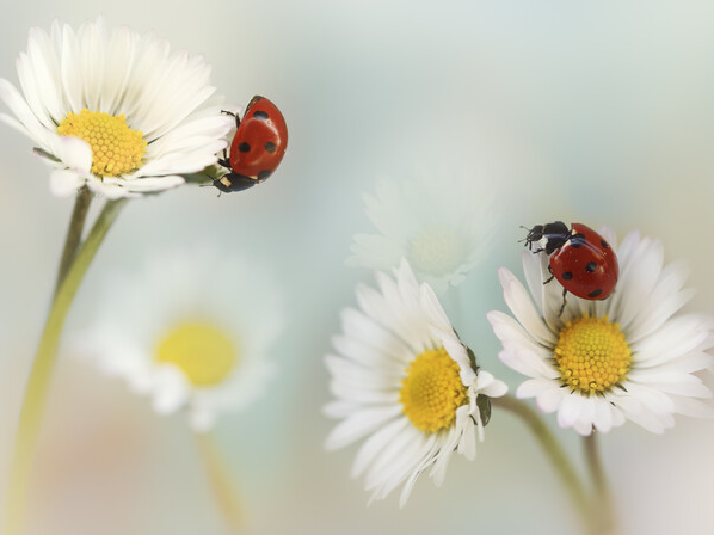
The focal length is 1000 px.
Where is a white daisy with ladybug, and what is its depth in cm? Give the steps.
Location: (604, 330)
Endpoints: (523, 263), (707, 416)
Span in pixels = sqrt((707 - 523)^2 + (416 - 263)^2) = 239 px
Actual span ≈ 1.9 cm
Depth = focal length * actual span / span in pixels = 1000 * 1.9 / 239 = 7.9 cm
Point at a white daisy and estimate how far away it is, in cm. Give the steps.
Location: (404, 387)
Endpoints: (394, 270), (404, 502)
Span in pixels = sqrt((404 - 394)^2 + (502 - 270)^2) = 232 px
Actual span ≈ 1.8 cm
Depth = focal length * actual span / span in pixels = 1000 * 1.8 / 232 = 7.8 cm
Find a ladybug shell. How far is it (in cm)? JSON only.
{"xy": [259, 140], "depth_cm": 8.0}
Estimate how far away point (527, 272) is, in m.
0.080
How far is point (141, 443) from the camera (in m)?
0.079
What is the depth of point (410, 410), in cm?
7.8
